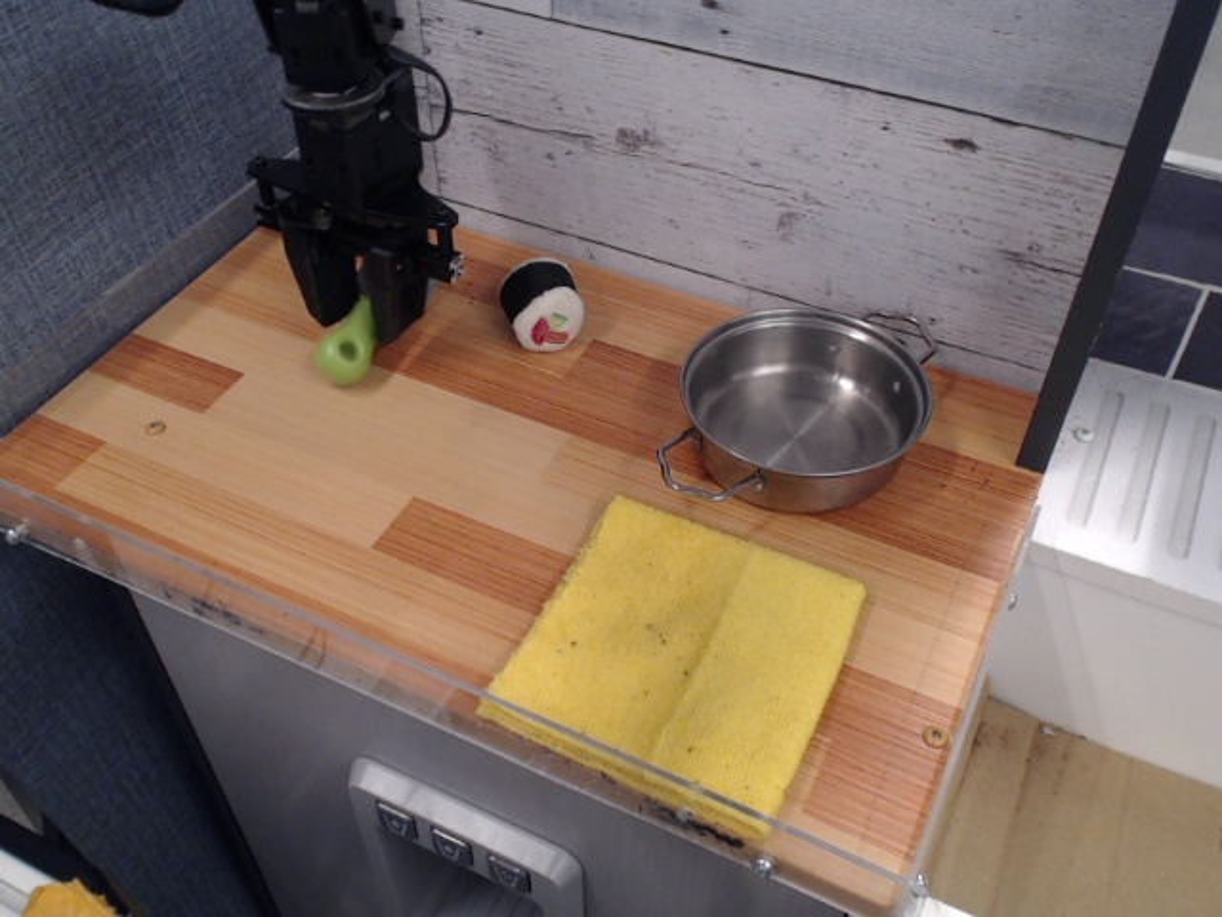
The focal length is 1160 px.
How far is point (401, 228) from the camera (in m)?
0.478
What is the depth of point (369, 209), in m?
0.468
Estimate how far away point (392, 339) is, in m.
0.505
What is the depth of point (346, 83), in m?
0.440
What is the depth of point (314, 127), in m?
0.454
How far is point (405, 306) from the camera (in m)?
0.508
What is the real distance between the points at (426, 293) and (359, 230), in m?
0.040
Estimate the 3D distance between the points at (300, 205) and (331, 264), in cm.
3.1
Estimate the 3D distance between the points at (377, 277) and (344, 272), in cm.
4.7
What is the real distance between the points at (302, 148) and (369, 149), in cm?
2.7
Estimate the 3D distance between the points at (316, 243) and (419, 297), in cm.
4.9
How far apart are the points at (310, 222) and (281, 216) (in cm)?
1.2
